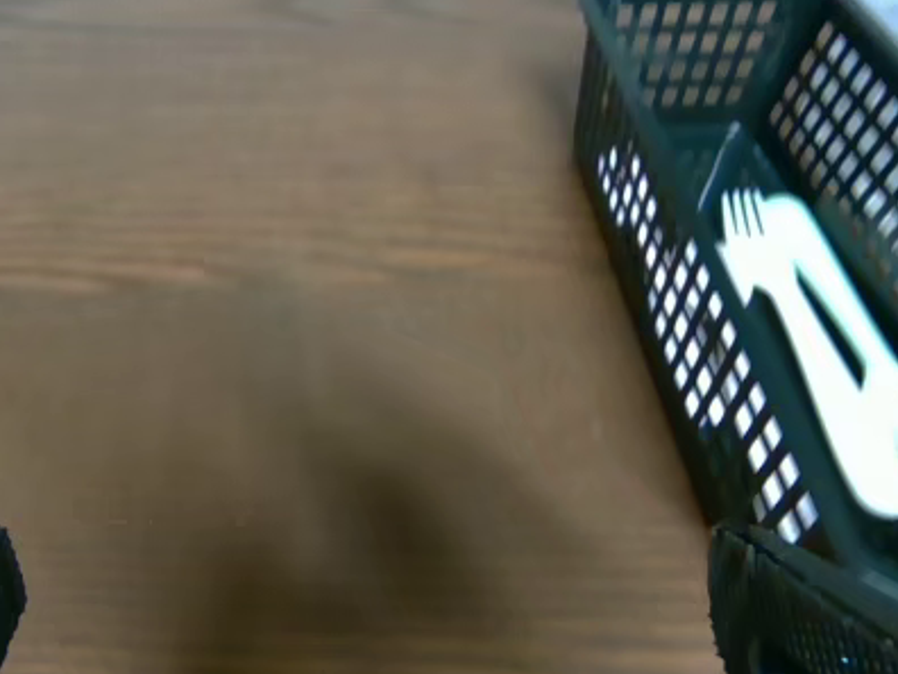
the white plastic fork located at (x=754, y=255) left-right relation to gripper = right
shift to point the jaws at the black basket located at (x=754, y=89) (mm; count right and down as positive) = 214, -3
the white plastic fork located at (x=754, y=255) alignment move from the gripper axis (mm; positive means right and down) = 187, 57
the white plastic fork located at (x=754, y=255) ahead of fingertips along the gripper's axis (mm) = 246
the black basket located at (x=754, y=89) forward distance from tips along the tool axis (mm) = 332
